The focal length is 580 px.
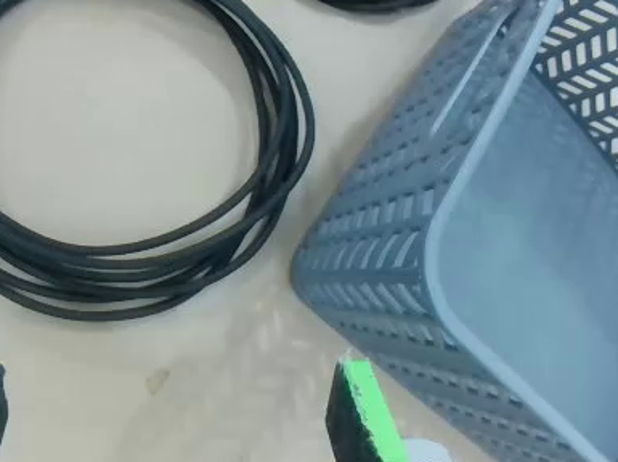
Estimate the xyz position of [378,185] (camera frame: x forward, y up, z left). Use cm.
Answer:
(23.1, 1.8, -2.8)

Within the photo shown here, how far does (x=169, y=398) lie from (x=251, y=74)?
0.153 metres

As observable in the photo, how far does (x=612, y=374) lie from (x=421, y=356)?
220 mm

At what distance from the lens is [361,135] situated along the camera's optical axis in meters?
0.291

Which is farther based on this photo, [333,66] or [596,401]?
[596,401]

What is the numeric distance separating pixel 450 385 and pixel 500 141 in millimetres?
161

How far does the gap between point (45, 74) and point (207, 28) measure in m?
0.080

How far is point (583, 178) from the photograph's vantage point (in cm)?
34.9

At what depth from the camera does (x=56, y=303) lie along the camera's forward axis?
0.226 m

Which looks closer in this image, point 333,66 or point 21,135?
point 21,135

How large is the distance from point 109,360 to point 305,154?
0.123 meters

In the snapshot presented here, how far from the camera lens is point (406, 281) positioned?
165 mm

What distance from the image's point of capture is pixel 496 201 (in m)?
0.317

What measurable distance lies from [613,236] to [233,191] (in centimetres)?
26.0

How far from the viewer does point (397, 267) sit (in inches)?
6.61

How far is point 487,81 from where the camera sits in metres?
0.191

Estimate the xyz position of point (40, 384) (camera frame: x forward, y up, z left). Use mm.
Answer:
(222, -66, 111)

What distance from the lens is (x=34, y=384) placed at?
22.1 cm

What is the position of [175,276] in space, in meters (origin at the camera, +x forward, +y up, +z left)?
(0.241, -0.020, 0.056)

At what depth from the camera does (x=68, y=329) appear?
0.229 meters

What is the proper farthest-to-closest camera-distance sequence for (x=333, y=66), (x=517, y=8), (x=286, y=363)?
(x=333, y=66)
(x=286, y=363)
(x=517, y=8)

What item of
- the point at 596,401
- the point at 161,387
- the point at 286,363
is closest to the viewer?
the point at 161,387
